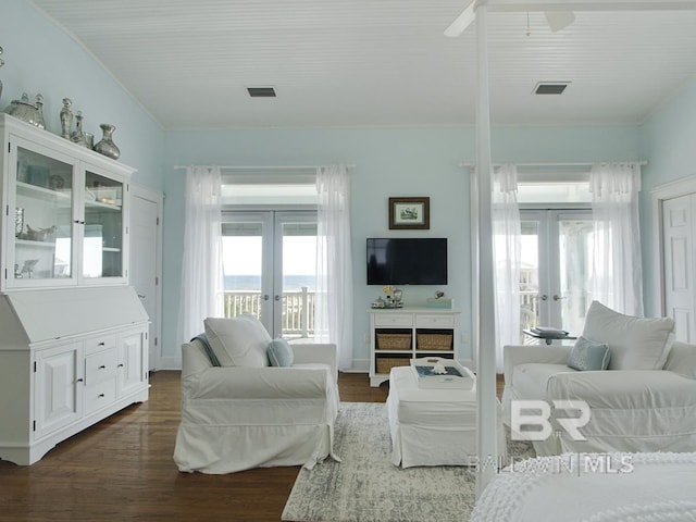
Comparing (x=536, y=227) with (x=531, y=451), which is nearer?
(x=531, y=451)

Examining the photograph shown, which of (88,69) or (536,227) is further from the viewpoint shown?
(536,227)

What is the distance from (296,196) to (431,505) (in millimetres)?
3715

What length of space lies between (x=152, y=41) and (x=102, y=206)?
1436 millimetres

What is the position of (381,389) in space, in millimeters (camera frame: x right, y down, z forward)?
(331, 1287, 3943)

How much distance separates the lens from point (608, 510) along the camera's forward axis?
0.76 m

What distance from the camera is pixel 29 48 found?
2.88 meters

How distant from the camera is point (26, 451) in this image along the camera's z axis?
2.35 metres

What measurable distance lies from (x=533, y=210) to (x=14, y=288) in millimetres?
4894

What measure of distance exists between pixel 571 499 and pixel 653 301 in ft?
15.2

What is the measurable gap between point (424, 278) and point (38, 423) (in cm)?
360

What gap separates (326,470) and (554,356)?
1.89 meters

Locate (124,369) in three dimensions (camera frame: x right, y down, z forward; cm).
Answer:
(-187, 90, 330)

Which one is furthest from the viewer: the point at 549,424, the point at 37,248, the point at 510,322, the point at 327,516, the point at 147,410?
the point at 510,322

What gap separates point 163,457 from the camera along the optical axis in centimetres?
246

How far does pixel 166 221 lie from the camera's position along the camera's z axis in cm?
479

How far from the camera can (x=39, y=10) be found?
2947 mm

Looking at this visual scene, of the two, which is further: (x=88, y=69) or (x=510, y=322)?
(x=510, y=322)

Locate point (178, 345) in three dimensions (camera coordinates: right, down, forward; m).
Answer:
(-2.01, 1.00, 4.69)

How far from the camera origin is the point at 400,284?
459 centimetres

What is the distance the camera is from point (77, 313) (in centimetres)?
283

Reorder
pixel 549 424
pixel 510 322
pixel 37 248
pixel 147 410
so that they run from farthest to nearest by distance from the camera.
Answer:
pixel 510 322 → pixel 147 410 → pixel 37 248 → pixel 549 424

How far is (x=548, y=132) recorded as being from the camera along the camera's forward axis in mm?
4672
